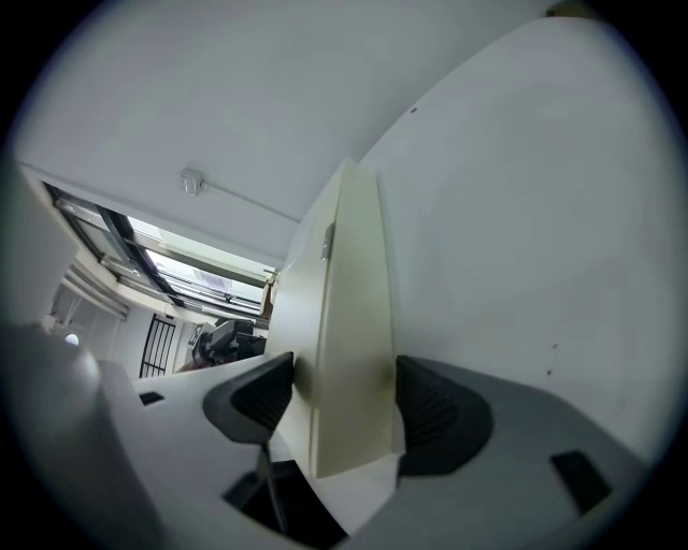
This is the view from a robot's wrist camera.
Tell which is farther away: the spot at (x=349, y=302) or the spot at pixel (x=418, y=368). Tell me briefly.
The spot at (x=349, y=302) is more distant.
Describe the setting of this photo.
It is an indoor room with pale walls and a window on the left.
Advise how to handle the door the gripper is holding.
Grip its edge and swing it gently.
please estimate depth for the spot at pixel (x=215, y=291)
Tell me briefly.
Around 196.1 centimeters.
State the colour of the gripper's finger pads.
The finger pads are black.
distance camera the spot at pixel (x=243, y=199)
Tell me briefly.
Approximately 51.9 centimeters.
